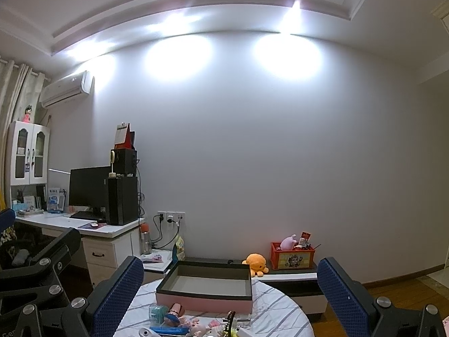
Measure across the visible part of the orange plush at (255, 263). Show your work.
True size ≈ 17.5 cm
Endpoints: (249, 255), (263, 275)
Size in the image = √((263 − 249)² + (275 − 255)²) = 24 px
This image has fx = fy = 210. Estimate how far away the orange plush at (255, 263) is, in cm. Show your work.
Depth = focal length × true size / size in the image = 210 × 17.5 / 24 = 153.1 cm
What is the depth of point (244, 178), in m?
1.663
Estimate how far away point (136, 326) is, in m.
0.421
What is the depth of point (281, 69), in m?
1.565
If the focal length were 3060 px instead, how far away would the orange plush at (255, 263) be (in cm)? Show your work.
Depth = focal length × true size / size in the image = 3060 × 17.5 / 24 = 2231.2 cm
